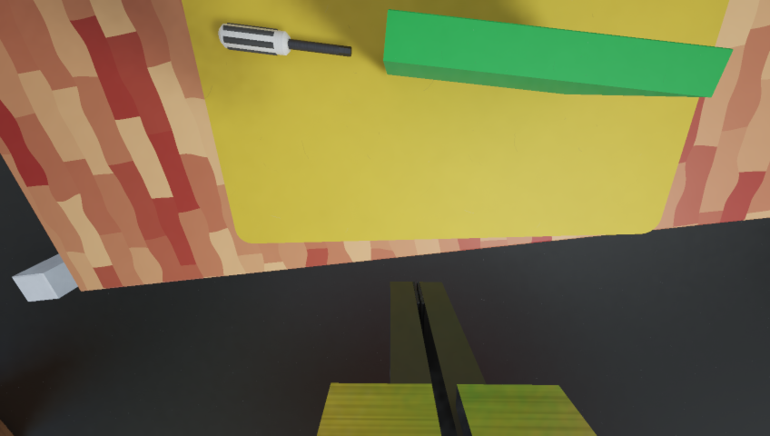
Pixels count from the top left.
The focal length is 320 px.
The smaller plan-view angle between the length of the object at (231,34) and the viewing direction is 86 degrees.
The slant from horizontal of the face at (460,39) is 0 degrees.
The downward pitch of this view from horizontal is 68 degrees.
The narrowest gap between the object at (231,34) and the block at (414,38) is 3 cm.
